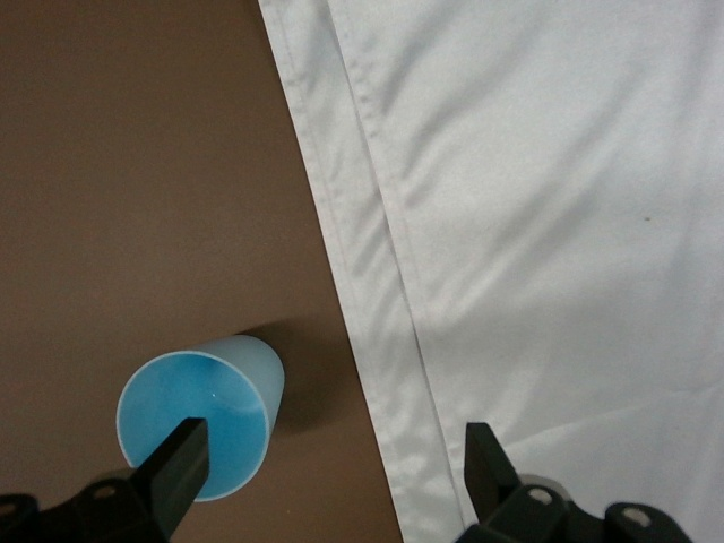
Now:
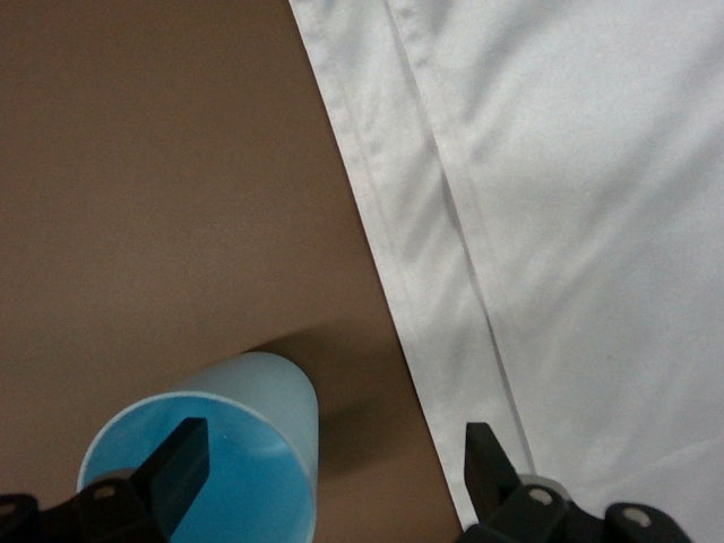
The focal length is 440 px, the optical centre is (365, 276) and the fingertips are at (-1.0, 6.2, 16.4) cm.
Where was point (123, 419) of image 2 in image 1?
[148, 369]
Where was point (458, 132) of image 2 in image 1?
[397, 186]
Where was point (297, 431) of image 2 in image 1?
[268, 395]
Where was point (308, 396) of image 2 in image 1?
[278, 370]
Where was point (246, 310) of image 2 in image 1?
[236, 304]
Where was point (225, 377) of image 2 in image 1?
[219, 349]
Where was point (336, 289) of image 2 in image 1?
[303, 292]
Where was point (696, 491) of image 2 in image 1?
[561, 461]
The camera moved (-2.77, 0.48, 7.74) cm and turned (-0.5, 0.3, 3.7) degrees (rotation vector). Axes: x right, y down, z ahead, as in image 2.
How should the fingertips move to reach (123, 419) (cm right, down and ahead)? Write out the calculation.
In image 1: (148, 369)
Lens distortion: small
With the camera's turn undone = (148, 369) rotated by (0.5, -0.3, -3.7) degrees = (152, 379)
Parallax in y = 379 - 419 = -40 px
Pixels from centre = 379 - 276 = 103 px
Depth = (focal length * move down - pixels from centre * move ahead) / parallax = (440 * 0.48 - 103 * 7.74) / (-40) = (211.2 - 797.22) / (-40) = -586.02 / (-40) = 14.7 cm
Right of the camera = (x - centre x) * depth / focal length = (123 - 365) * 14.7 / 440 = -8.1 cm
Down from the camera = (y - centre y) * depth / focal length = (419 - 276) * 14.7 / 440 = 4.8 cm
From the fingertips = (right, down, depth) - fingertips = (-8.1, 4.8, 14.7) - (-1.0, 6.2, 16.4) = (-7.1, -1.4, -1.7) cm
Is that point where the fingertips would close? no
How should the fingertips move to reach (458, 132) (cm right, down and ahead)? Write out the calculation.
In image 1: (397, 186)
Lens distortion: small
With the camera's turn undone = (397, 186) rotated by (0.5, -0.3, -3.7) degrees = (389, 180)
Parallax in x = 389 - 458 = -69 px
Pixels from centre = 389 - 365 = 24 px
Depth = (focal length * move right - pixels from centre * move ahead) / parallax = (440 * (-2.77) - 24 * 7.74) / (-69) = (-1218.8 - 185.76) / (-69) = -1404.56 / (-69) = 20.4 cm
Right of the camera = (x - centre x) * depth / focal length = (458 - 365) * 20.4 / 440 = 4.3 cm
Down from the camera = (y - centre y) * depth / focal length = (132 - 276) * 20.4 / 440 = -6.7 cm
From the fingertips = (right, down, depth) - fingertips = (4.3, -6.7, 20.4) - (-1.0, 6.2, 16.4) = (5.3, -12.9, 4.0) cm
Is that point where the fingertips would close? no
